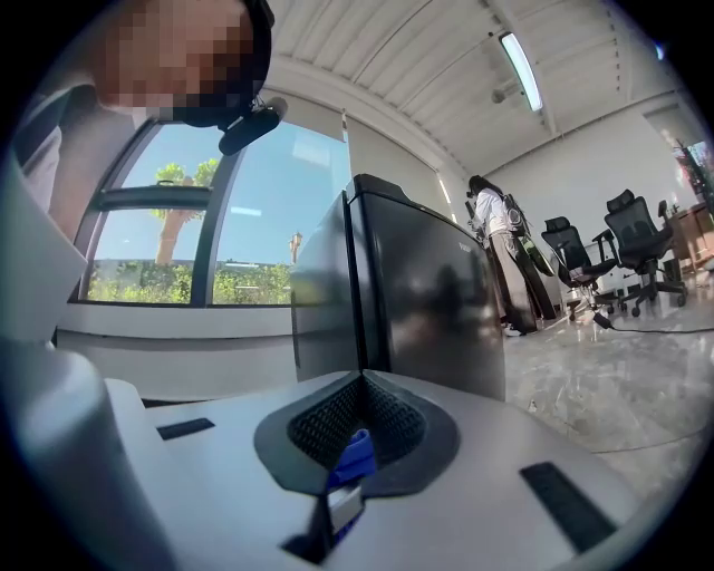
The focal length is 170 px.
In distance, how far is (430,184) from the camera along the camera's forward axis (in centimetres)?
208.9

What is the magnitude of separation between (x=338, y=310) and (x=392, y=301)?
0.071 metres

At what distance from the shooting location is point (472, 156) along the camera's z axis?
7.472 ft

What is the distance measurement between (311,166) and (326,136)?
16.96 inches

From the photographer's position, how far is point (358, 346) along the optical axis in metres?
0.167

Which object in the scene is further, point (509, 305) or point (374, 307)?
point (509, 305)

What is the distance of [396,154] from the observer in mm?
1791

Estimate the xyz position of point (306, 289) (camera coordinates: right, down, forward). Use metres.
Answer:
(-0.106, 0.003, 0.319)

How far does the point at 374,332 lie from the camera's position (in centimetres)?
15.3

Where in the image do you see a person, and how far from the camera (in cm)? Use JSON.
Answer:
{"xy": [493, 212], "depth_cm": 128.6}

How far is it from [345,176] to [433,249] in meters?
1.421

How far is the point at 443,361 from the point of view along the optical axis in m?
0.176

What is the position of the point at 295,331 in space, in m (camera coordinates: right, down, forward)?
(-0.168, 0.113, 0.409)

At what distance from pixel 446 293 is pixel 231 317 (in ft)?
1.935

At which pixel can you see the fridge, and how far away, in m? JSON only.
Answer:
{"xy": [413, 300], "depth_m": 0.175}

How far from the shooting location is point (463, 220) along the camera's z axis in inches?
85.64

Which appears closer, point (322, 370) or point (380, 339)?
point (380, 339)

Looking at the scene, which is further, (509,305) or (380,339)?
(509,305)

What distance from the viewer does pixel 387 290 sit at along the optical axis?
16.0 centimetres
